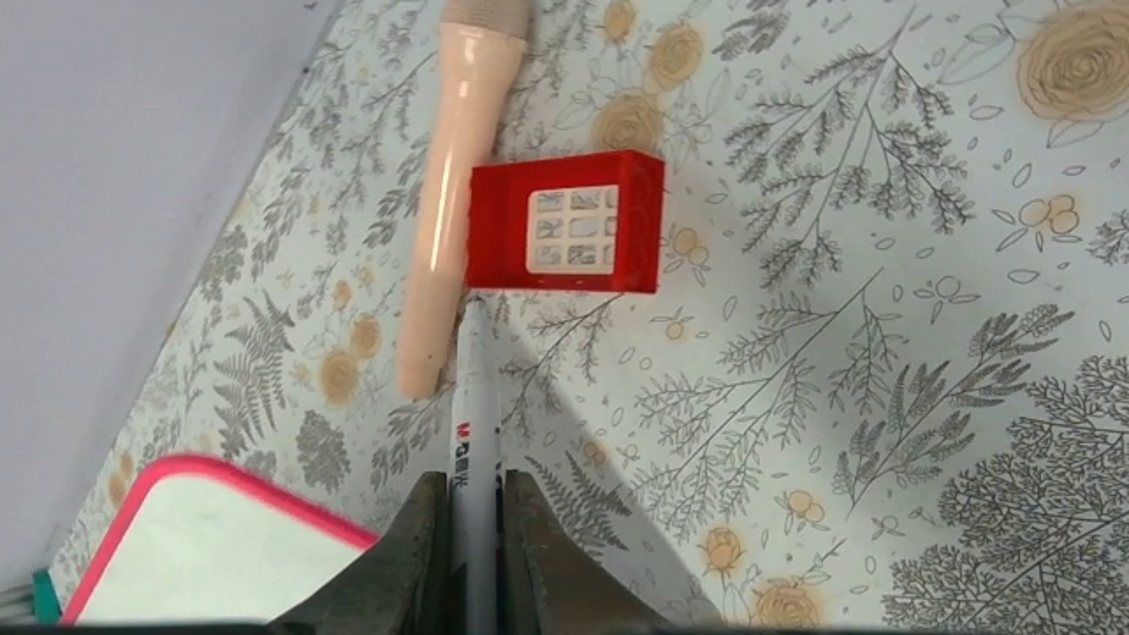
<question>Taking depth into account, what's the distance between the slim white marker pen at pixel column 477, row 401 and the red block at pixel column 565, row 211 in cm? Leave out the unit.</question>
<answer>27.3</answer>
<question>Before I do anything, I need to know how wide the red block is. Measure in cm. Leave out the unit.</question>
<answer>6.6</answer>
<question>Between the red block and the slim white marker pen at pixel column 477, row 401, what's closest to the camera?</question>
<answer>slim white marker pen</answer>
